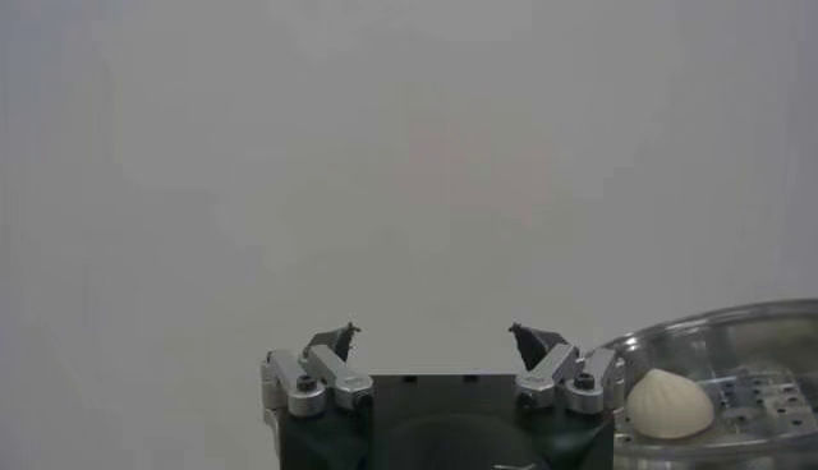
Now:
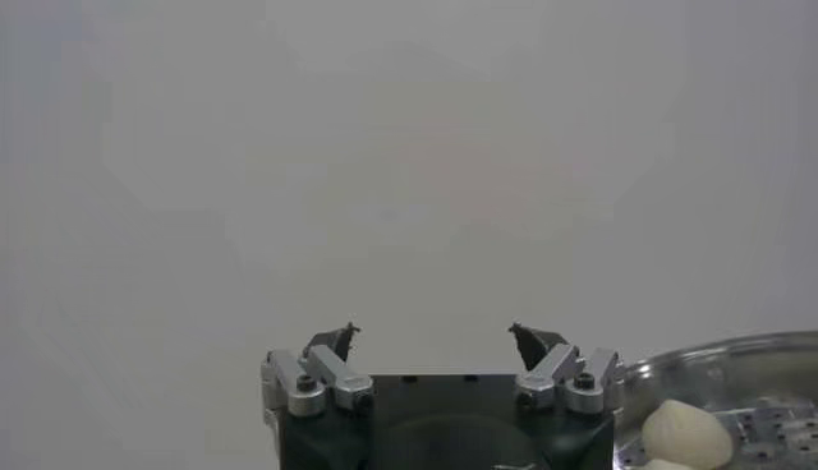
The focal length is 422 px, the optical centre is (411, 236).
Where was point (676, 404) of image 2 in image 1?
[661, 373]
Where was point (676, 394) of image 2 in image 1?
[661, 364]
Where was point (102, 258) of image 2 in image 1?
[90, 241]
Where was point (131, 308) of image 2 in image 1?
[120, 290]
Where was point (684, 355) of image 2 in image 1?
[669, 328]
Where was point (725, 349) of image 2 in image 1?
[707, 320]
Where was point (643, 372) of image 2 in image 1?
[630, 344]
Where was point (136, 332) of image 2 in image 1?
[126, 315]
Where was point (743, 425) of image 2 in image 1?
[724, 392]
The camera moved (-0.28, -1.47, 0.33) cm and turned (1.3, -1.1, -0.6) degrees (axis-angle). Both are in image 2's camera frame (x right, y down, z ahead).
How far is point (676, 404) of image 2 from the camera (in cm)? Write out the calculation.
In image 1: (661, 373)
Lens distortion: small
With the camera's turn undone = (661, 373) rotated by (-1.3, 1.1, 0.6) degrees = (673, 388)
Parallax in y = 388 − 404 = -16 px
Pixels from centre = 388 − 236 = 152 px
Depth = (focal length × move down − pixels from centre × move ahead) / parallax = (422 × (-1.47) − 152 × 0.33) / (-16) = (-620.34 − 50.16) / (-16) = -670.5 / (-16) = 41.9 cm
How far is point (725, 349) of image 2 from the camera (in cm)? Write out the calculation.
In image 1: (707, 320)
Lens distortion: small
With the camera's turn undone = (707, 320) rotated by (-1.3, 1.1, 0.6) degrees = (720, 334)
Parallax in y = 334 − 349 = -15 px
Pixels from centre = 334 − 236 = 98 px
Depth = (focal length × move down − pixels from centre × move ahead) / parallax = (422 × (-1.47) − 98 × 0.33) / (-15) = (-620.34 − 32.34) / (-15) = -652.68 / (-15) = 43.5 cm
